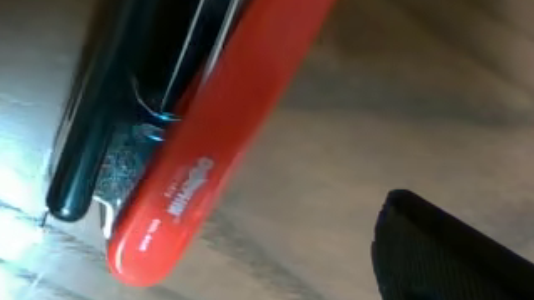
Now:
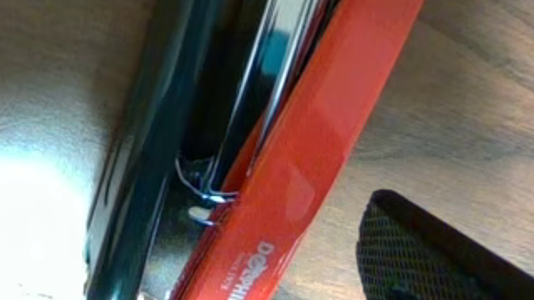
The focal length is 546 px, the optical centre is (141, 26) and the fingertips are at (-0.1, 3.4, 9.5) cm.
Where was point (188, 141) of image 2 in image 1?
[146, 69]
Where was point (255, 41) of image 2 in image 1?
out of view
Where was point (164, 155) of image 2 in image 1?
[119, 76]
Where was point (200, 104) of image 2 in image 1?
[156, 38]
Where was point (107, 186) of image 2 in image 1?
[72, 109]
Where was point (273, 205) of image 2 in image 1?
[214, 125]
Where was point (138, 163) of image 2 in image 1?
[97, 82]
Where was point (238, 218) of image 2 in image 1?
[180, 136]
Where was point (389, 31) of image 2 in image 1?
out of view
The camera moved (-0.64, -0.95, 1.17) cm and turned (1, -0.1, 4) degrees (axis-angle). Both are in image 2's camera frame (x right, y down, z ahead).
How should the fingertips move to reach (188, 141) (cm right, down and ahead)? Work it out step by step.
In image 1: (146, 69)
Lens distortion: small
With the camera's turn undone = (146, 69) rotated by (-1, 0.1, -4) degrees = (150, 78)
Parallax in y = 78 - 141 = -63 px
Pixels from centre = 78 - 26 = 52 px
Depth = (focal length * move down - pixels from centre * move ahead) / parallax = (546 * (-0.95) - 52 * 1.17) / (-63) = (-518.7 - 60.84) / (-63) = -579.54 / (-63) = 9.2 cm
Right of the camera = (x - centre x) * depth / focal length = (188 - 141) * 9.2 / 546 = 0.8 cm
Down from the camera = (y - centre y) * depth / focal length = (141 - 26) * 9.2 / 546 = 1.9 cm
From the fingertips = (right, down, depth) - fingertips = (0.8, 1.9, 9.2) - (-0.1, 3.4, 9.5) = (0.9, -1.5, -0.3) cm
Between the fingers? maybe
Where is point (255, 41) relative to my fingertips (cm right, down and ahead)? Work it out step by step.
In image 1: out of view, so can't triangulate
Estimated depth: about 8.4 cm
Right of the camera = (x - centre x) * depth / focal length = (255 - 141) * 8.4 / 546 = 1.8 cm
Down from the camera = (y - centre y) * depth / focal length = (41 - 26) * 8.4 / 546 = 0.2 cm
From the fingertips = (right, down, depth) - fingertips = (1.8, 0.2, 8.4) - (-0.1, 3.4, 9.5) = (1.9, -3.2, -1.1) cm
Between the fingers? no
